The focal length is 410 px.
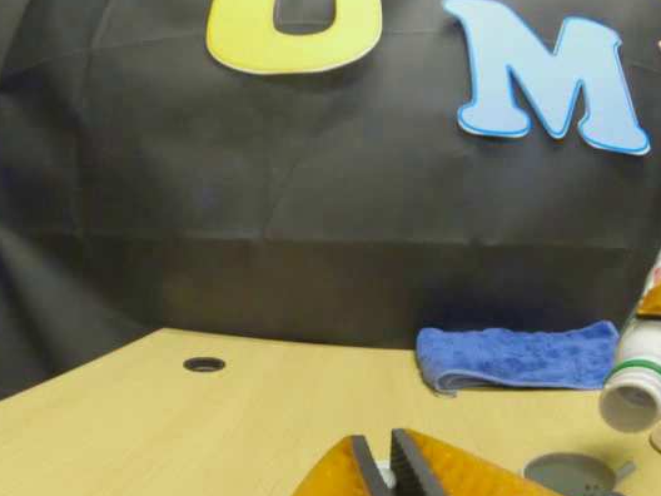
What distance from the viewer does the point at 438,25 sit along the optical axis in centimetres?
59.1

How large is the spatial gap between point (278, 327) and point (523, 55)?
0.689m

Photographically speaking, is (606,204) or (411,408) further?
(606,204)

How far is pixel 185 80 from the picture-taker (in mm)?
600

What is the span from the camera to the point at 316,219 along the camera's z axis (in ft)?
1.984

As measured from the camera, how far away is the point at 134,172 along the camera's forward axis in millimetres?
601

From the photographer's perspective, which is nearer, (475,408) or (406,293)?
(475,408)

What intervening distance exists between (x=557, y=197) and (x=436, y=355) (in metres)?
0.351

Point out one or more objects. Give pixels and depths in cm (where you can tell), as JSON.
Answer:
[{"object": "table", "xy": [46, 485], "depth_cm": 17.1}, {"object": "bottle", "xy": [652, 365]}, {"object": "folded blue cloth", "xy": [516, 356], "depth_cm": 48.2}]

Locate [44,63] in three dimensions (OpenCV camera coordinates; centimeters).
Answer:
(-58.7, -46.2, 59.1)

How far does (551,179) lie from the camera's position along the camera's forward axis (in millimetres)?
571

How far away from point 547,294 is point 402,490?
1.942ft

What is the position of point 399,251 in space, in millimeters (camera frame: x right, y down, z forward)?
(107, 5, 600)

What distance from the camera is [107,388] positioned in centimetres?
36.3

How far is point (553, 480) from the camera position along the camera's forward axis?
0.230 meters

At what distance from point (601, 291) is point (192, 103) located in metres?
0.793

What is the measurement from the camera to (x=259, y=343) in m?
0.610
